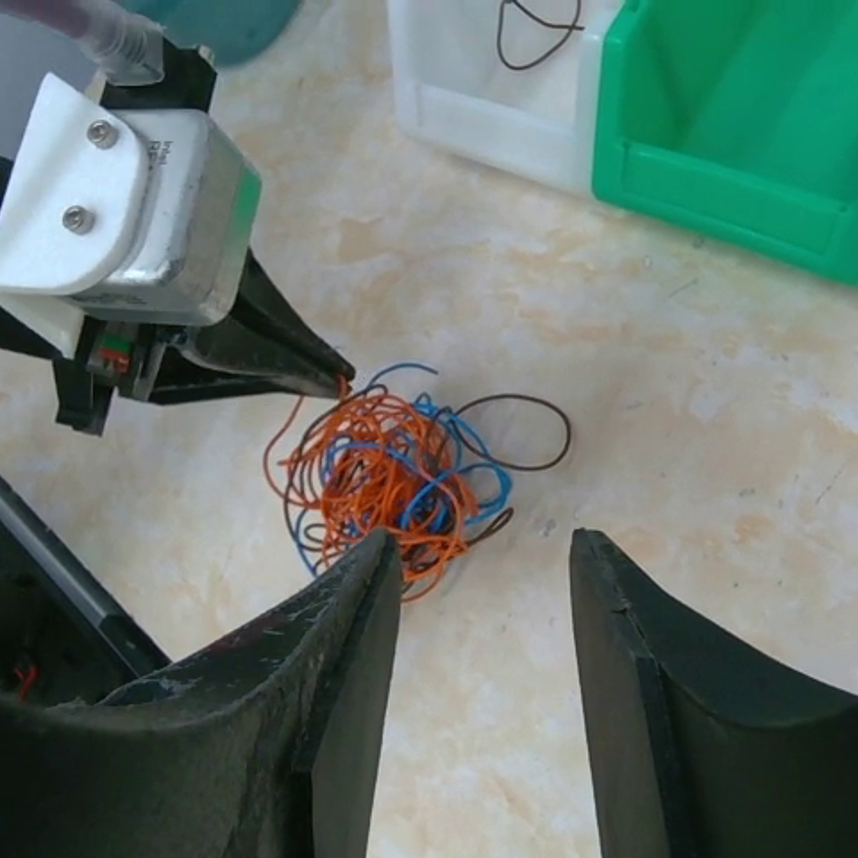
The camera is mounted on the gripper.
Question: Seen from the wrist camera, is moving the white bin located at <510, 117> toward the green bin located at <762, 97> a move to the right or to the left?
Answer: Right

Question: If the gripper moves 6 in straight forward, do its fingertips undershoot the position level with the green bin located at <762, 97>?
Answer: Yes

